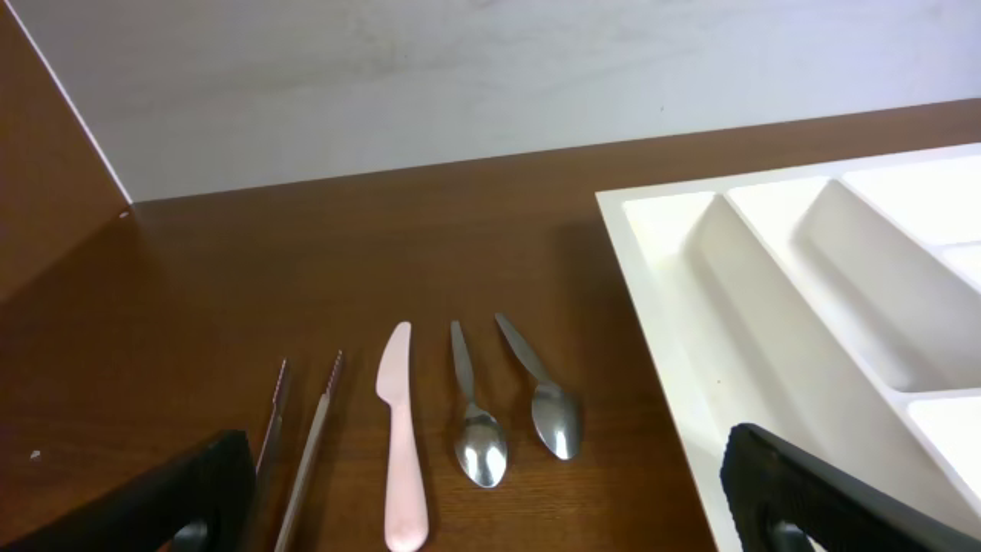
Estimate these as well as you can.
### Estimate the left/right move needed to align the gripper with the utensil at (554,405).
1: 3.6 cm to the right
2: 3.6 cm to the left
1

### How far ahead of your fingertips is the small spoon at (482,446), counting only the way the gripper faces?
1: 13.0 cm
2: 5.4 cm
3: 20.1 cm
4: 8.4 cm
1

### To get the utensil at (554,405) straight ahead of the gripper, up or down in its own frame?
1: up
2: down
2

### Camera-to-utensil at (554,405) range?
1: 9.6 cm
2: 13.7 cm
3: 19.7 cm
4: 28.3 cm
4

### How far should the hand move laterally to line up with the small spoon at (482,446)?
0.5 cm to the left.

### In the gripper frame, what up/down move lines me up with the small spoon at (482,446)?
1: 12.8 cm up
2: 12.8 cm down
2

